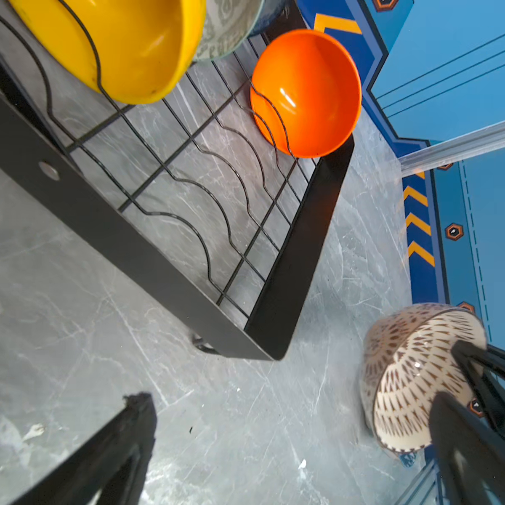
in-plane offset from the gripper's centerline to the dish rack at x=205, y=213	2.9 inches left / 0.1 inches up
in-plane offset from the gripper's centerline to the yellow bowl at x=146, y=34	3.3 inches left / 4.6 inches up
in-plane offset from the gripper's centerline to the orange bowl at x=306, y=74	0.6 inches right / 4.2 inches up
fingertip distance (the white lattice-patterned bowl at x=410, y=369)	8.0 inches
